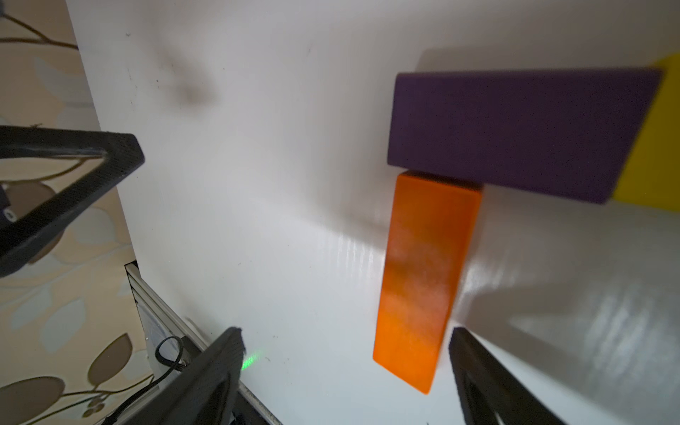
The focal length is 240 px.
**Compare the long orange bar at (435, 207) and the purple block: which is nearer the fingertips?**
long orange bar

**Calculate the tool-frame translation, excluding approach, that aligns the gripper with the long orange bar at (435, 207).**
right: 31 mm, up: 53 mm

